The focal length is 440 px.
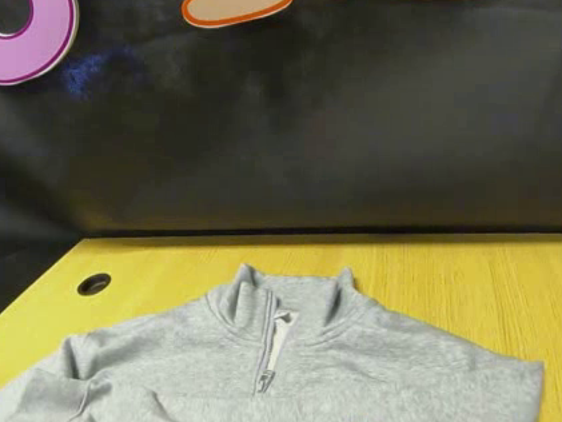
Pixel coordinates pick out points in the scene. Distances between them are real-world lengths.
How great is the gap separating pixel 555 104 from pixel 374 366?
0.385 metres

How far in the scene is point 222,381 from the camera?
36.8 centimetres

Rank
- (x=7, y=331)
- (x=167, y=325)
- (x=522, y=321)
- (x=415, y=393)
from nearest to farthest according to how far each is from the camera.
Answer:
(x=415, y=393) < (x=522, y=321) < (x=167, y=325) < (x=7, y=331)

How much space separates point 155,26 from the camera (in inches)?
17.85

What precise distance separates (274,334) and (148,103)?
35.5 centimetres

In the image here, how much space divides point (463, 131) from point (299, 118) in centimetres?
19.2

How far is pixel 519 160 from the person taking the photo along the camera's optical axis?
0.452 metres

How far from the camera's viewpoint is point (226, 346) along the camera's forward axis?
409 mm

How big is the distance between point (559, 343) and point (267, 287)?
0.341 meters

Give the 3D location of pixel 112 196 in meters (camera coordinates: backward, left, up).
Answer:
(-0.613, 0.253, 0.029)

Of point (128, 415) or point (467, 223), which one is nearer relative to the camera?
point (128, 415)

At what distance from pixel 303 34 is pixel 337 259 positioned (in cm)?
31.6

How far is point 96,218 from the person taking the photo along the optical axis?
25.44 inches

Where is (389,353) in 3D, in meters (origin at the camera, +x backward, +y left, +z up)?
(-0.360, -0.101, -0.143)

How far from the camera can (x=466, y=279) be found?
18.11 inches

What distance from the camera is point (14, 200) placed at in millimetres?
636

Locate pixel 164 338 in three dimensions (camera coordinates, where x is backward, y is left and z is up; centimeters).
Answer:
(-42.6, 12.4, -15.4)

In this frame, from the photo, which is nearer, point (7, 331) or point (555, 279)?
point (555, 279)

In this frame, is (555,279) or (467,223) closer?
(555,279)

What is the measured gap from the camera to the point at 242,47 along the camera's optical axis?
1.507 feet

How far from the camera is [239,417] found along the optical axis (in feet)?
1.048

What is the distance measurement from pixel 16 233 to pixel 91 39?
1.382 ft

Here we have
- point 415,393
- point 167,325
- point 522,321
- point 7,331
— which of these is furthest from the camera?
point 7,331
